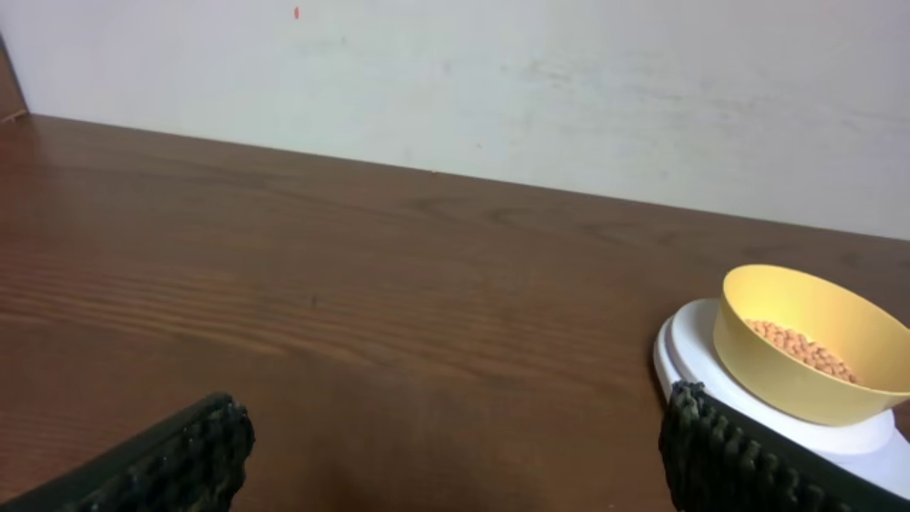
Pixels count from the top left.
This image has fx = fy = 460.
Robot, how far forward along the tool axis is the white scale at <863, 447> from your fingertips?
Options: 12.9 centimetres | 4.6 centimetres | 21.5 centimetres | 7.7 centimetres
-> 12.9 centimetres
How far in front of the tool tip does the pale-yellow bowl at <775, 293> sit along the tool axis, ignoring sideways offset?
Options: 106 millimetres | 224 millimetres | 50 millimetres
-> 224 millimetres
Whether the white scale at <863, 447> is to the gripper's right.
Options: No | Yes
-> Yes
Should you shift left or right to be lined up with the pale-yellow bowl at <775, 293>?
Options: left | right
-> right
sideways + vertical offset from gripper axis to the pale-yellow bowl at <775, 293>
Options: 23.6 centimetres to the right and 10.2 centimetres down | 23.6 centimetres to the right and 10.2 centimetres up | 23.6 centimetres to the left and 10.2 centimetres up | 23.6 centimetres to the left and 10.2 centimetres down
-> 23.6 centimetres to the right and 10.2 centimetres down
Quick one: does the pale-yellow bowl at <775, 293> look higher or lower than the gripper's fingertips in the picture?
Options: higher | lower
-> higher
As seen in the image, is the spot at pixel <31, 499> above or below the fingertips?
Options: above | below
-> below
